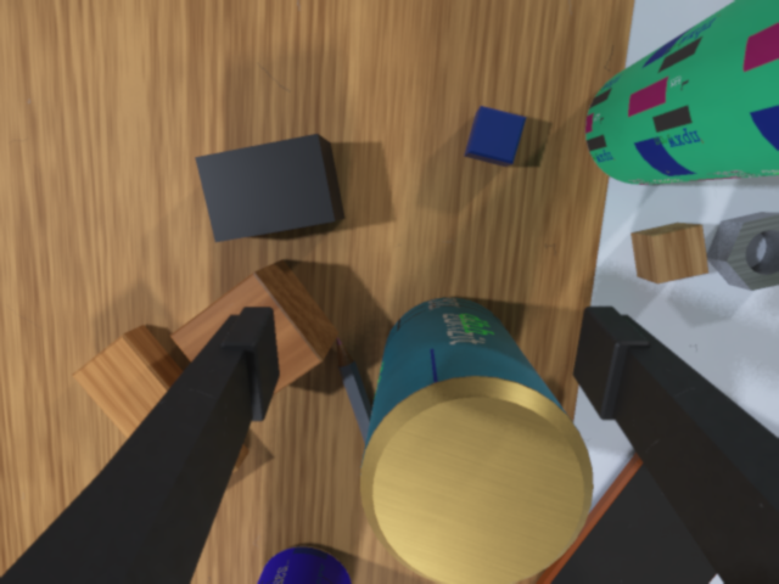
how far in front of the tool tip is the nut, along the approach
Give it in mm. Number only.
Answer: 114
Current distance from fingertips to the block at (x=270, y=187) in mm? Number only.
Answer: 129
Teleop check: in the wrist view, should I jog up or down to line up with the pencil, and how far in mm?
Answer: down: 91
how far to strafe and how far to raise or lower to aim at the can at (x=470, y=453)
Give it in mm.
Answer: right: 13 and down: 39
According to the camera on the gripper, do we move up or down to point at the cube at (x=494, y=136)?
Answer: up
